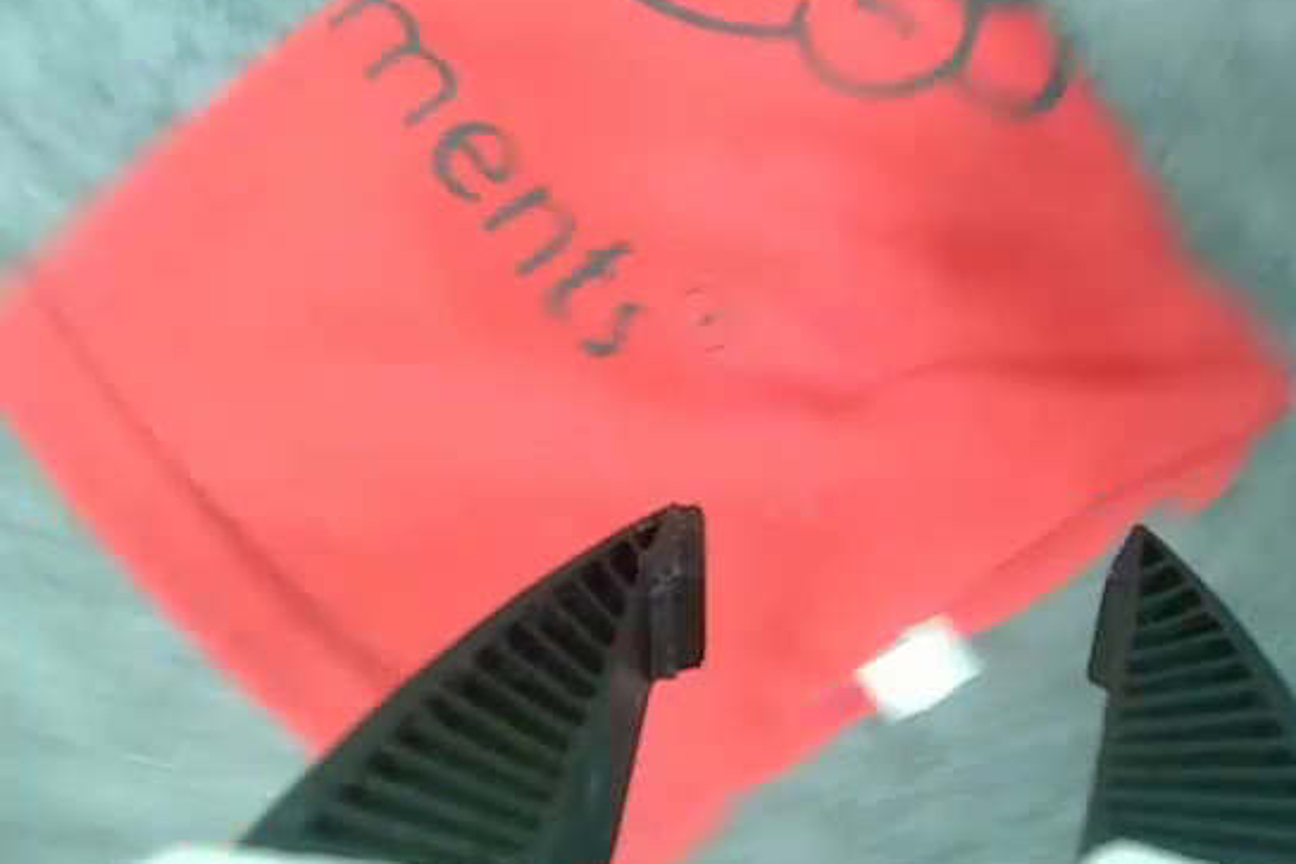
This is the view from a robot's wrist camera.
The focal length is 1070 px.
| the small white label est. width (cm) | 1.6 |
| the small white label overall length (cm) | 2.3 |
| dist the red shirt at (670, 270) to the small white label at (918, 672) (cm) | 9.6 |
